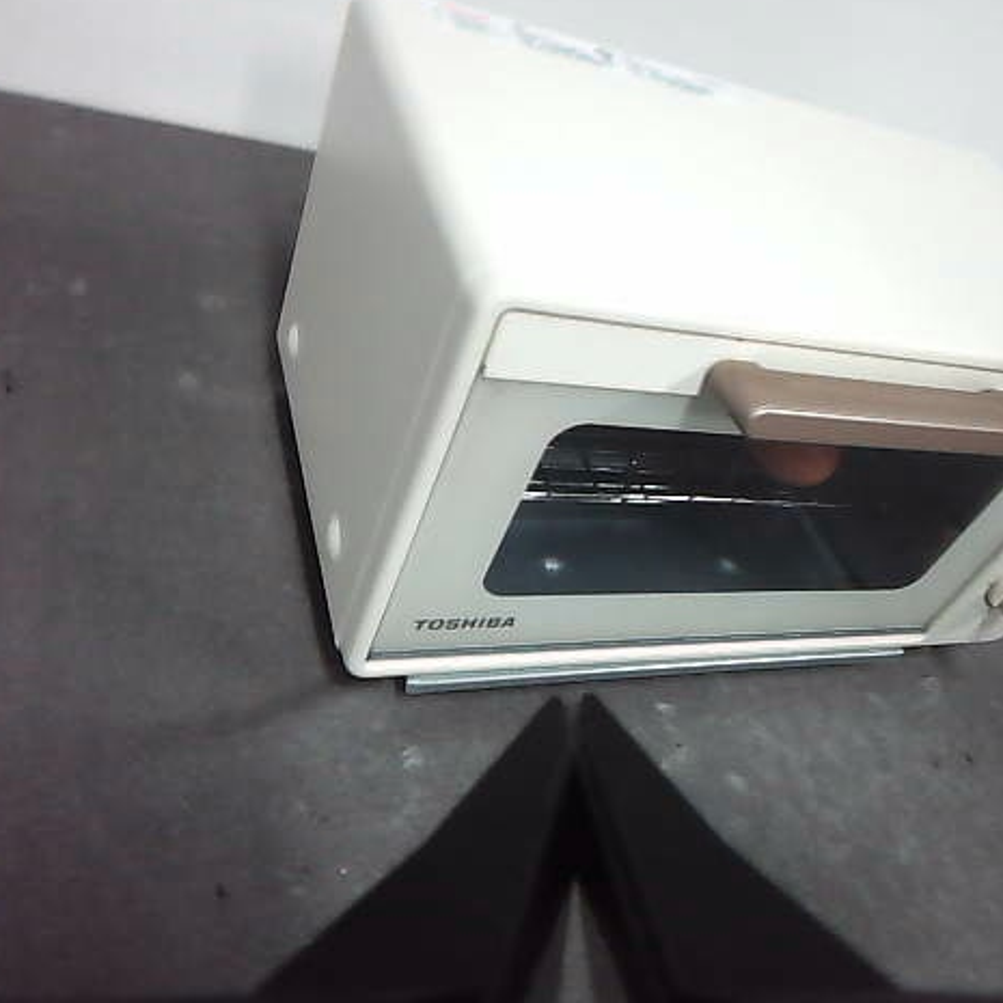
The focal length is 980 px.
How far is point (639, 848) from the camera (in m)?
0.08
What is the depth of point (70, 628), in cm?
37.1
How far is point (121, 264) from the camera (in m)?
0.54
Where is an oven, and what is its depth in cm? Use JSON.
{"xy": [732, 227], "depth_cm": 34.1}
